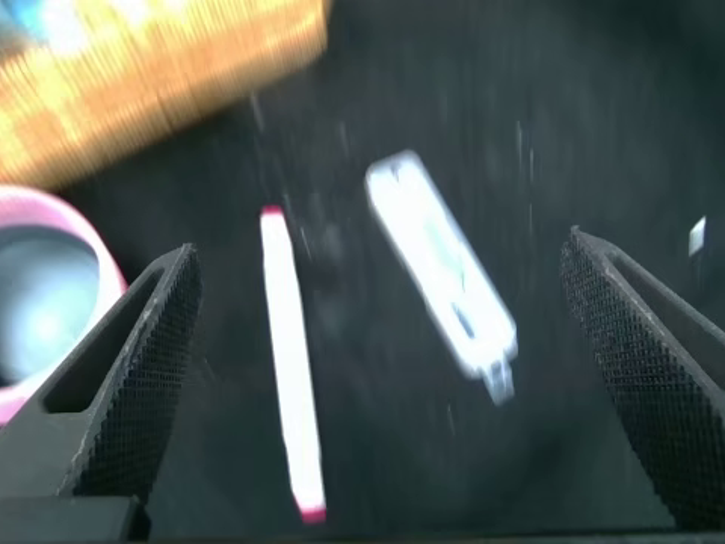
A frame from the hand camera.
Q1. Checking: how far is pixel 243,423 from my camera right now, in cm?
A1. 25.2 centimeters.

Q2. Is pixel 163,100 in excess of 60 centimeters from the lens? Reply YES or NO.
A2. NO.

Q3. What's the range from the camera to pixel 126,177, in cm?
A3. 27.3 centimeters.

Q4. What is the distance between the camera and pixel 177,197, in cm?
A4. 27.7 centimeters.

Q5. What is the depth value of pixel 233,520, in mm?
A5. 238 millimeters.

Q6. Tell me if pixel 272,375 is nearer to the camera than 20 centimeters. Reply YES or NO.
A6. NO.

